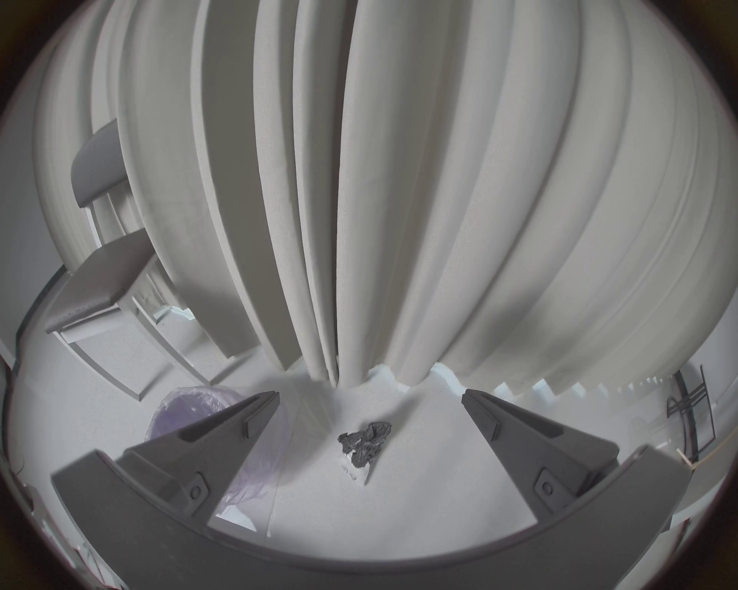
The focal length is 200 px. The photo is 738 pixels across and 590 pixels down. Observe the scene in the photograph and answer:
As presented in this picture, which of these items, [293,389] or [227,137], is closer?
[227,137]

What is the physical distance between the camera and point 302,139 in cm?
15.3

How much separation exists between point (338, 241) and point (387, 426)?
38.2cm

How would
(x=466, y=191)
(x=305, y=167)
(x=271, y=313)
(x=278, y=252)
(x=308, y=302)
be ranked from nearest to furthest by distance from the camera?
(x=305, y=167)
(x=466, y=191)
(x=278, y=252)
(x=308, y=302)
(x=271, y=313)

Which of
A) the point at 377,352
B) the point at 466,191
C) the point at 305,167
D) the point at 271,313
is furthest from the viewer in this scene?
the point at 377,352

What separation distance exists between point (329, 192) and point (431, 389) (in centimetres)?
65.6

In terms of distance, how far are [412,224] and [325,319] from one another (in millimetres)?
213

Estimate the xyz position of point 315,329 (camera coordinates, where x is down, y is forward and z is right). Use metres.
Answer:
(0.067, 0.389, -0.106)

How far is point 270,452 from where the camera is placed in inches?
12.48

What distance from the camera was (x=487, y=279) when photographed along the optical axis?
29.5cm

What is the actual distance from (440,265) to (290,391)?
0.567 m

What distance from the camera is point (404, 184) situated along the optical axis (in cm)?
21.6

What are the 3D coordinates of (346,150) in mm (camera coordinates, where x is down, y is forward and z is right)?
(-139, 163, -21)

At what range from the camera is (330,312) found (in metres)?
0.340

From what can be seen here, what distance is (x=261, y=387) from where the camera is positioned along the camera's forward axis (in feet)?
1.838

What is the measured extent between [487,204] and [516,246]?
0.146 meters

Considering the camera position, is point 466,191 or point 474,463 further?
point 474,463

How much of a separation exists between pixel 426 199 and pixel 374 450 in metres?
0.493

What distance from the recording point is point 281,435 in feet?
1.239

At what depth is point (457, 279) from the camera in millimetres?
301

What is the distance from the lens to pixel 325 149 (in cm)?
17.1

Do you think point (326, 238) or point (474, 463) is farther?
point (474, 463)

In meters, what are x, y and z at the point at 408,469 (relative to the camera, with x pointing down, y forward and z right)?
(0.481, 0.439, 0.111)
